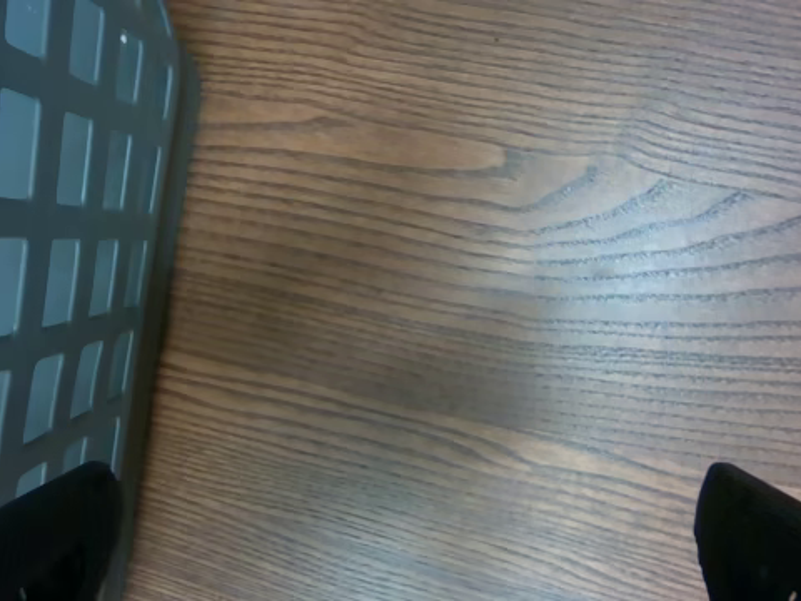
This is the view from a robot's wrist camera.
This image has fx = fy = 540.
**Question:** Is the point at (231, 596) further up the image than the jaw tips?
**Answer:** No.

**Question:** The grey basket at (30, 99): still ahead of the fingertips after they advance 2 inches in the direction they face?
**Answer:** Yes.

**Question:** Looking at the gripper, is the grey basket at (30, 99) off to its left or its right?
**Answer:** Left.

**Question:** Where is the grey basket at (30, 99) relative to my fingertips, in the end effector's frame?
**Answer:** 3.8 inches left, 2.3 inches up, 3.0 inches forward.

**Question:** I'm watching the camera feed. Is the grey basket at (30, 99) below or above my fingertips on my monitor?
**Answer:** Above.

